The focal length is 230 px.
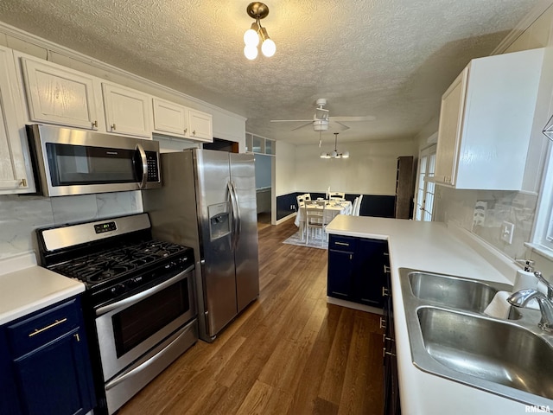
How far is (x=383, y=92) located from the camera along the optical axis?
2.62 meters

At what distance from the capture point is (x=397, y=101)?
2979mm

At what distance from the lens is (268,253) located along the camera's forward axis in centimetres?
424

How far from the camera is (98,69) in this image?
1.91 meters

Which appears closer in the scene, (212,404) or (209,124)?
(212,404)

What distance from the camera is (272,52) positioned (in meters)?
1.21

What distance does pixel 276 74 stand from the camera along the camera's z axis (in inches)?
83.2

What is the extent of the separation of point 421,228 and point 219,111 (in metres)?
2.99

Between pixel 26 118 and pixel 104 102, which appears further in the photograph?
pixel 104 102

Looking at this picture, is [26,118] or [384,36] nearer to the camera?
[26,118]

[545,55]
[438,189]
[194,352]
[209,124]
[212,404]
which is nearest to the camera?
[545,55]

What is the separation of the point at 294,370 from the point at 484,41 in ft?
9.17

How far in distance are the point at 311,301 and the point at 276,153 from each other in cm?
458

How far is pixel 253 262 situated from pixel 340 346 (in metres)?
1.18

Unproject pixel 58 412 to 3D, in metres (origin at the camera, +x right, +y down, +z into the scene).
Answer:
(-1.21, 1.14, 1.26)

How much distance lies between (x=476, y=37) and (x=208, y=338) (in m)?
3.13

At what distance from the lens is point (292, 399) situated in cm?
157

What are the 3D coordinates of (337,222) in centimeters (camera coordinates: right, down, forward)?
(74, 18, 278)

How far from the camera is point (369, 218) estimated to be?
9.87ft

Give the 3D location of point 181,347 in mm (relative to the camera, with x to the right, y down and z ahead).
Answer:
(-793, 1169, 1909)

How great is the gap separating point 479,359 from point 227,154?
2.11m

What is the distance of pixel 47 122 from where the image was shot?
137 cm

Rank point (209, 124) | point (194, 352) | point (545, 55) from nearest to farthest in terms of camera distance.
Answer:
point (545, 55) → point (194, 352) → point (209, 124)
